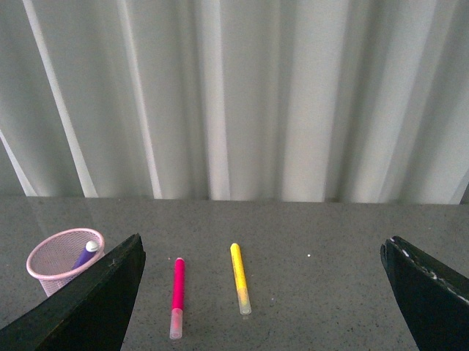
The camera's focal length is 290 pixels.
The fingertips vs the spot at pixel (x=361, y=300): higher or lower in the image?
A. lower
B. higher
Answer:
B. higher
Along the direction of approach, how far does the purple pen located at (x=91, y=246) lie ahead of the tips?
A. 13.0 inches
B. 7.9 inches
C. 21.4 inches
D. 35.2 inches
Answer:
B. 7.9 inches
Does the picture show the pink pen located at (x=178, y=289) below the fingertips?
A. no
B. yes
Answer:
B. yes
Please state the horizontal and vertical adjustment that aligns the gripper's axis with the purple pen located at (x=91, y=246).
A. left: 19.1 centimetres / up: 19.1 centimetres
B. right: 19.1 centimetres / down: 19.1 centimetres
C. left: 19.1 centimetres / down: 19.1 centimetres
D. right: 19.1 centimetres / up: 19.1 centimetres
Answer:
C. left: 19.1 centimetres / down: 19.1 centimetres
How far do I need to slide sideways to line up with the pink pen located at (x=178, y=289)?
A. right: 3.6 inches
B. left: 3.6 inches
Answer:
B. left: 3.6 inches
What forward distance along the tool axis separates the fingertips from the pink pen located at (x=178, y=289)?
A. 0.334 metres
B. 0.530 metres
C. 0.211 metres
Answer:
C. 0.211 metres
